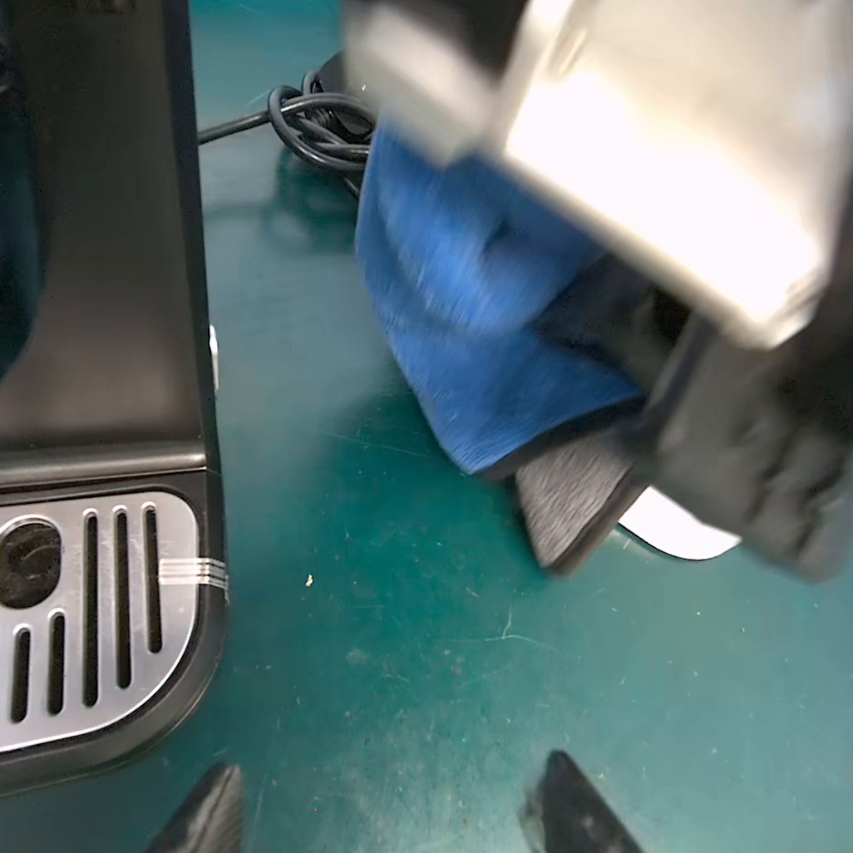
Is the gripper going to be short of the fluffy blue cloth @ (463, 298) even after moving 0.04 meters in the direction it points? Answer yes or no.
yes

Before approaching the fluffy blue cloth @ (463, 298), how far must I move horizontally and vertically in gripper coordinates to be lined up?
18 millimeters to the right, 51 millimeters up

